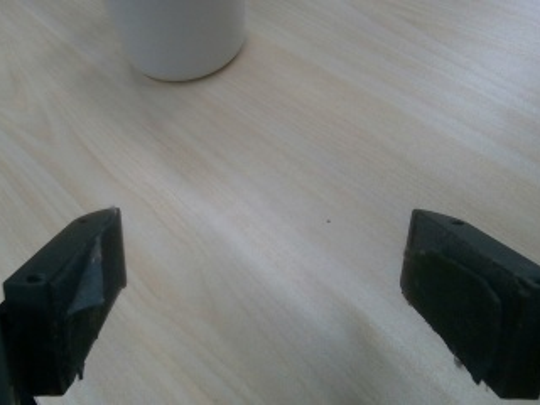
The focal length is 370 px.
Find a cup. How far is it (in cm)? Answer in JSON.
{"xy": [181, 34], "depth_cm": 17.3}
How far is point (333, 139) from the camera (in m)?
0.170
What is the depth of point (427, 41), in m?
0.196
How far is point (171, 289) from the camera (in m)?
0.142
